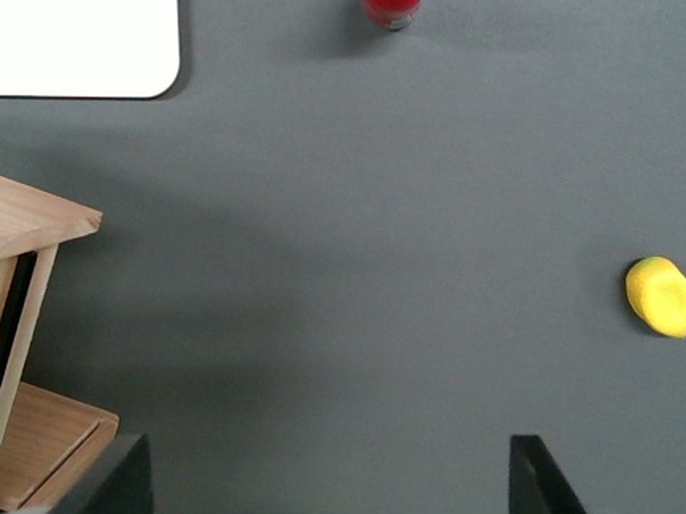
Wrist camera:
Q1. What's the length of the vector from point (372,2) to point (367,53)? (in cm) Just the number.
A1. 9.8

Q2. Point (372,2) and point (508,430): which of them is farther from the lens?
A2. point (508,430)

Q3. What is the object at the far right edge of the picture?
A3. A rounded yellow object, like a fruit

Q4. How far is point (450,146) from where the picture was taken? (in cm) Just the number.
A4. 58.3

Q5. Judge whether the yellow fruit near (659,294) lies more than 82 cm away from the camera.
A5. nope

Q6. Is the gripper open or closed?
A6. Open

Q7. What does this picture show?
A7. A gray surface seen from above, with a wooden structure on the left, a white rounded-corner object at the top left, a red object at the top, a yellow object on the right, and dark gripper fingers at the bottom.

